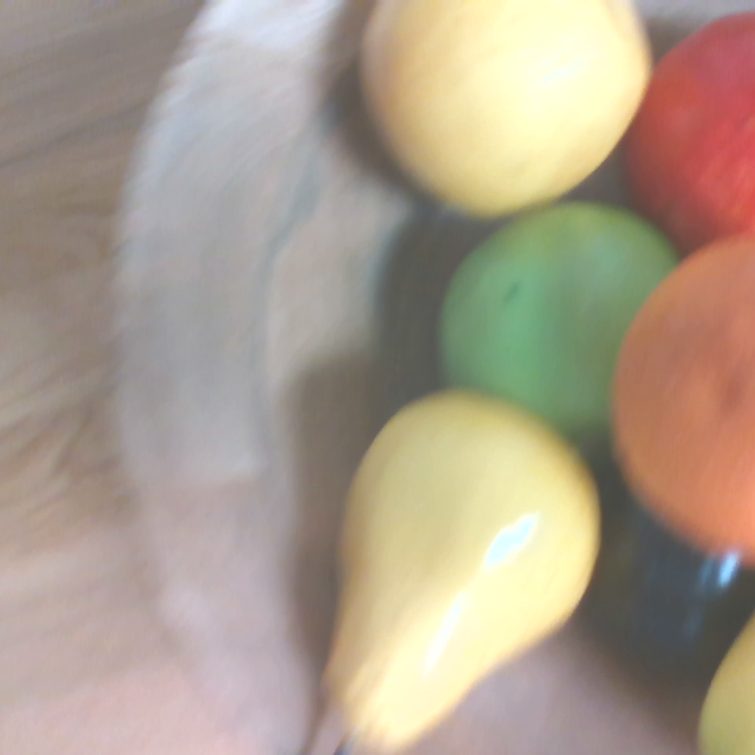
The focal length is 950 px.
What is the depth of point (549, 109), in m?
0.256
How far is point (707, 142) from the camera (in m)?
0.266
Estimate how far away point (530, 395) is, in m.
0.257
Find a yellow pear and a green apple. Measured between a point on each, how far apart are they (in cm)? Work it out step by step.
Yellow pear: at (466, 560), depth ≈ 22.7 cm
Green apple: at (554, 315), depth ≈ 25.5 cm
Offset across the image ≈ 6.4 cm
Depth offset = 25.5 − 22.7 = 2.8 cm
Straight-line distance = √(offset across the image² + depth offset²) = √(6.4² + 2.8²) = 7.0 cm
